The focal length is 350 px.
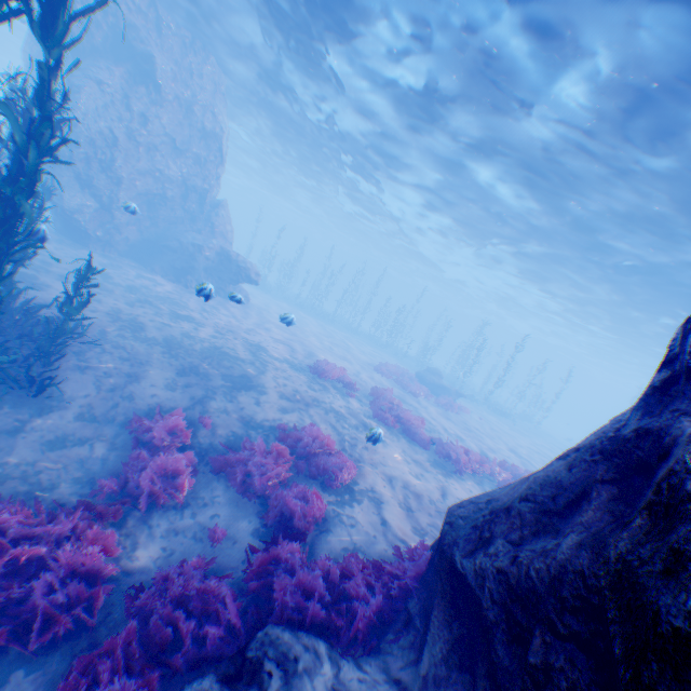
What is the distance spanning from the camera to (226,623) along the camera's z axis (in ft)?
14.4

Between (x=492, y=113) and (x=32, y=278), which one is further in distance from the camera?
(x=492, y=113)

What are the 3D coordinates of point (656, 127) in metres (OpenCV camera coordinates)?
(9.61, -6.72, 10.66)

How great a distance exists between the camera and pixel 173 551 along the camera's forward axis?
583 centimetres

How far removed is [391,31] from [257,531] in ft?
52.0

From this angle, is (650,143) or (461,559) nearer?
(461,559)

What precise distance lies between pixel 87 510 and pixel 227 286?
680 inches

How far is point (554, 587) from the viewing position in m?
2.68

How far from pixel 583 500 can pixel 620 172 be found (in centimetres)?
1528

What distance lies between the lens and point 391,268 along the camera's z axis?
7288 centimetres

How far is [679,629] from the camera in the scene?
1.37 metres

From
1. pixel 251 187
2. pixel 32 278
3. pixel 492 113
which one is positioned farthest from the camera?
pixel 251 187

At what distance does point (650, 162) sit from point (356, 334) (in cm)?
2976

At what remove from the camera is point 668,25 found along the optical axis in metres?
7.96

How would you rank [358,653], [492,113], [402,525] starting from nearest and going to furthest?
[358,653] < [402,525] < [492,113]

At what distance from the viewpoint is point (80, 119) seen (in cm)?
1591

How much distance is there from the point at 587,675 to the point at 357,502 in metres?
5.86

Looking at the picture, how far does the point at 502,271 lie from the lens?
34.3 meters

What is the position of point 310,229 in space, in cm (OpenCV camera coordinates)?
(-771, -2549, 7588)

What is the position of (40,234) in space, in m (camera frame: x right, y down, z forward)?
(-7.06, -2.56, 7.99)

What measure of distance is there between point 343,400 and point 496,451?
9.71 m

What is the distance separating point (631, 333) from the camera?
33.3m
